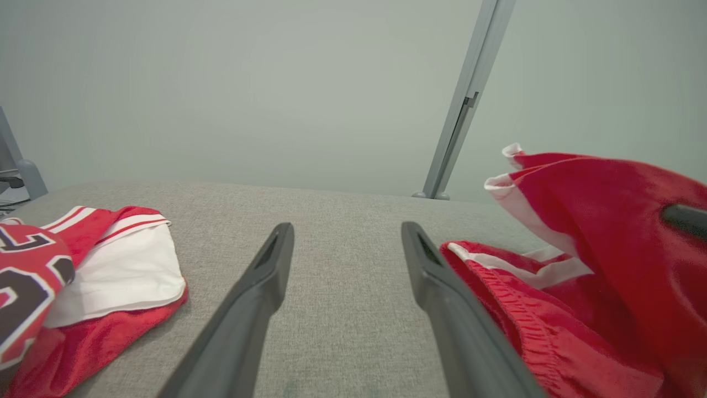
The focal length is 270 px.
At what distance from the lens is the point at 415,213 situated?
37.5cm

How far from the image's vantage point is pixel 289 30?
51.8 centimetres

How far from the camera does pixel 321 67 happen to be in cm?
55.9

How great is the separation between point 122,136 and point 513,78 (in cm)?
89.3

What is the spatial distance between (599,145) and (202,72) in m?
0.987

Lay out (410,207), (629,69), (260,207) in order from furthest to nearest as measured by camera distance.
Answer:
(629,69), (410,207), (260,207)

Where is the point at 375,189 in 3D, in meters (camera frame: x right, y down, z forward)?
(0.054, -0.057, 0.724)

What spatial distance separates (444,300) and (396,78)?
1.977ft

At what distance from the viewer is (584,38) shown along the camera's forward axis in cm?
57.3

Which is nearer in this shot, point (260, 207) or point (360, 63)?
point (260, 207)

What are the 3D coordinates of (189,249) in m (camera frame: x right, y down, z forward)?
(-0.151, 0.036, 0.245)

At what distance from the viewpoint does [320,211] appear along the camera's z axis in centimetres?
34.1

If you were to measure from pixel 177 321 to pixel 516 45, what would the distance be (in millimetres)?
753

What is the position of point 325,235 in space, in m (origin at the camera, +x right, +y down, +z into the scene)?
(-0.032, 0.026, 0.293)

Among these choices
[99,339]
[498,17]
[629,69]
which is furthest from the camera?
[629,69]

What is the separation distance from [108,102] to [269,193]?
0.483 m

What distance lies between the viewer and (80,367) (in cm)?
13.6

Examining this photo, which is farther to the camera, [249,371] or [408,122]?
[408,122]

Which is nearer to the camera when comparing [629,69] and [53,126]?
[53,126]

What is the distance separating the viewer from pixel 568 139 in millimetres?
698

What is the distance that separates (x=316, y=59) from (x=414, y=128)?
267 mm

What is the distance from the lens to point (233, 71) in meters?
0.546

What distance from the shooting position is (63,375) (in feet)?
0.429
